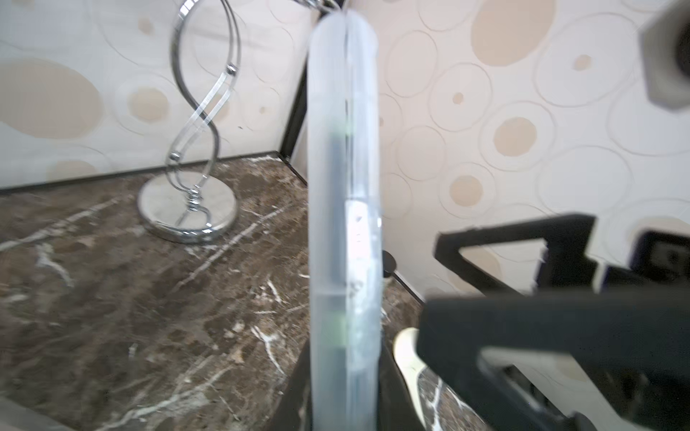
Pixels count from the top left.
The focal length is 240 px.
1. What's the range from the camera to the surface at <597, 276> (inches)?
4.9 inches
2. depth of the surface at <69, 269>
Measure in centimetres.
28.8 centimetres
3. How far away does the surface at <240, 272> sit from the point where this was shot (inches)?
15.0 inches
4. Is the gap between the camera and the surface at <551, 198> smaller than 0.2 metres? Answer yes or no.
no
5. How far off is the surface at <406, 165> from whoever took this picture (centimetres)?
51.8 centimetres
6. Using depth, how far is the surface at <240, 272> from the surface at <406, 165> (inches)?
14.8 inches
